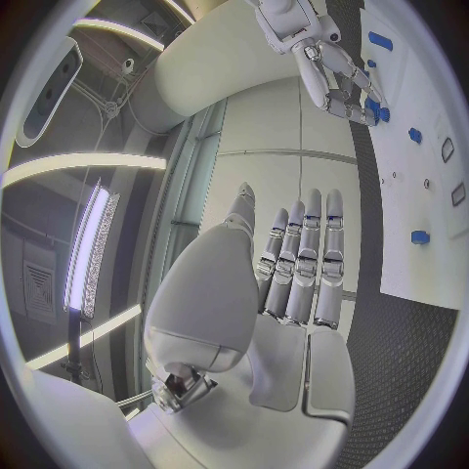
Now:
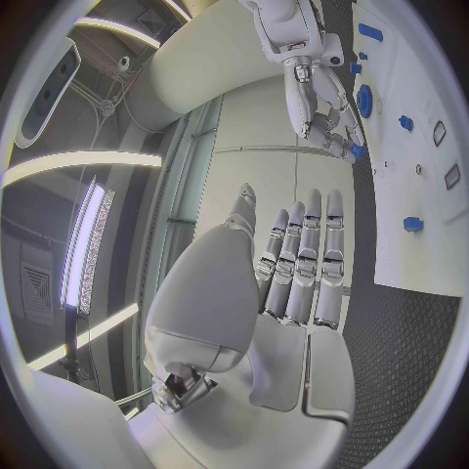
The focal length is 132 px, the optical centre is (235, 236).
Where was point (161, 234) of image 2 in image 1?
[165, 237]
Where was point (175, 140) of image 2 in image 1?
[179, 142]
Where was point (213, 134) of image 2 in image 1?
[217, 137]
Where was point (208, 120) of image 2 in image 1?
[212, 123]
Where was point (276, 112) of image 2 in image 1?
[280, 115]
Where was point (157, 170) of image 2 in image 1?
[161, 173]
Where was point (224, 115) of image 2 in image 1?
[228, 118]
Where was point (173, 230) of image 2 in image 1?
[177, 232]
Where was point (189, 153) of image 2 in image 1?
[193, 156]
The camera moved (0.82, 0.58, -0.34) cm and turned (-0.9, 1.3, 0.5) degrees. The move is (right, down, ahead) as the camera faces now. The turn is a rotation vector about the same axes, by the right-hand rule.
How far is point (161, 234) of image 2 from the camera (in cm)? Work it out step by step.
Match in image 1: (165, 237)
Lens distortion: too large to triangulate
Depth ≈ 153.3 cm
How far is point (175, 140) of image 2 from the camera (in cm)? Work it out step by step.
Match in image 1: (179, 142)
Lens distortion: too large to triangulate
Depth ≈ 149.6 cm
